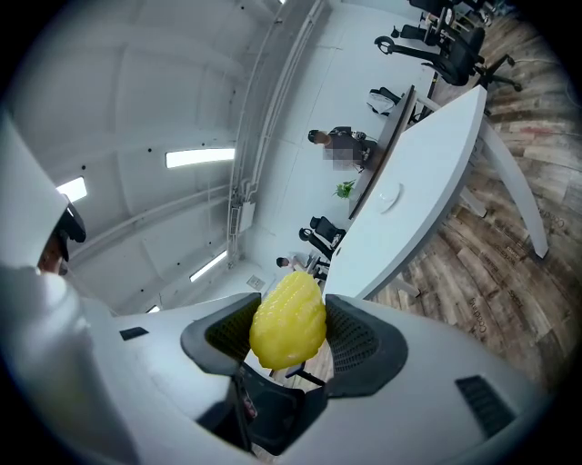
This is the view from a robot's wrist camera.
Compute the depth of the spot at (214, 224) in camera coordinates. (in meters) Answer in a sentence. The spot at (214, 224) has a depth from the camera of 3.80m.
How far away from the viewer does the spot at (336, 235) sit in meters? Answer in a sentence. The spot at (336, 235) sits 2.94m from the camera.
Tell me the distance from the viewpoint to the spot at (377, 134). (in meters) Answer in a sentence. The z-distance from the camera to the spot at (377, 134) is 2.18m.
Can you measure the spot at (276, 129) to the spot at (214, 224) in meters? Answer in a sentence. The 3D distance between the spot at (276, 129) and the spot at (214, 224) comes to 3.17m.
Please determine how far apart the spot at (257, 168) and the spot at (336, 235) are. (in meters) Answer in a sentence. The 3D distance between the spot at (257, 168) and the spot at (336, 235) comes to 2.44m.
